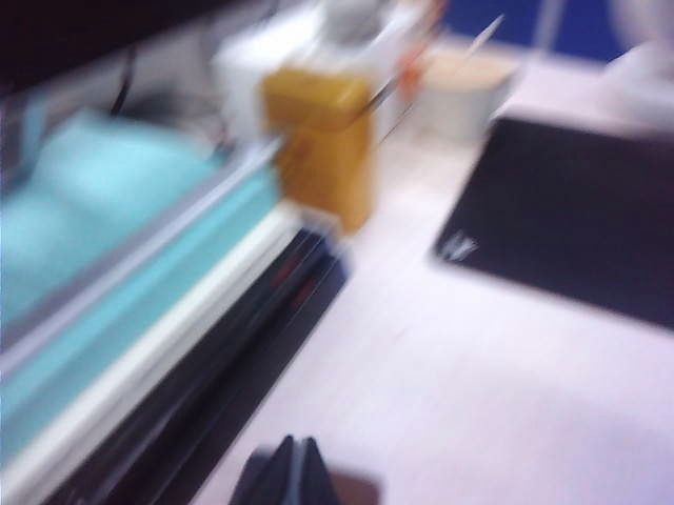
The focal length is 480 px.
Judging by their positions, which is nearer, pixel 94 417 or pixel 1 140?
pixel 94 417

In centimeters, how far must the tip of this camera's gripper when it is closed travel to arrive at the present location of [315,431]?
20.3

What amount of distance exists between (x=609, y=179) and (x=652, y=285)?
0.508 ft

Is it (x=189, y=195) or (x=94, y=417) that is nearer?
(x=94, y=417)

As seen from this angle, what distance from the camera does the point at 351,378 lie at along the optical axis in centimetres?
31.4

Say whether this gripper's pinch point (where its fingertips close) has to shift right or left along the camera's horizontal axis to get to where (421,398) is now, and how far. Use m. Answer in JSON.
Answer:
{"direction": "right", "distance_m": 0.057}

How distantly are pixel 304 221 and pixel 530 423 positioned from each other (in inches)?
8.07

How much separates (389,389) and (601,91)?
1.865ft

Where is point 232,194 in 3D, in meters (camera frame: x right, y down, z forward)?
(-0.074, -0.039, 0.313)

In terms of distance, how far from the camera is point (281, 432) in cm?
28.5

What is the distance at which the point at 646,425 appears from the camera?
0.287 meters

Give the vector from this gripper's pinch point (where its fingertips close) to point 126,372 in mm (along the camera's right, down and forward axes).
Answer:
(-99, 21, 142)

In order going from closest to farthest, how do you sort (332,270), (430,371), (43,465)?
(43,465)
(430,371)
(332,270)

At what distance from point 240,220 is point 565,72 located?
614 mm

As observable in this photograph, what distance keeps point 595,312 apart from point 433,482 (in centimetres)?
18.4

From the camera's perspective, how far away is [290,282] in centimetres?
32.5

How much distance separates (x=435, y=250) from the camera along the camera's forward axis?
1.337 ft

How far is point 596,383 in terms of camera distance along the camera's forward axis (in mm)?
310

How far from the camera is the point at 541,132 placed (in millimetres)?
564

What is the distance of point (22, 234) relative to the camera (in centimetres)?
27.5

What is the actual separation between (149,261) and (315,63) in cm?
22.2

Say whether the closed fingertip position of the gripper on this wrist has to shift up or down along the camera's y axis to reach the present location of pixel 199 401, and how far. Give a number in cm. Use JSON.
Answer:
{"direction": "down", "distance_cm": 4.2}

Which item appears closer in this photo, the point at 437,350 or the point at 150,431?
the point at 150,431

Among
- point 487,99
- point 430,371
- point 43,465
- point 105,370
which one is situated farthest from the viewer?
point 487,99

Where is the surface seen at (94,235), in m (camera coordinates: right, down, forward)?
(-0.144, -0.011, 0.275)

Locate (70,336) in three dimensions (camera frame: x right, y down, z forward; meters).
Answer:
(-0.127, 0.038, 0.221)

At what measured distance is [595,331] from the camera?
34.2 cm
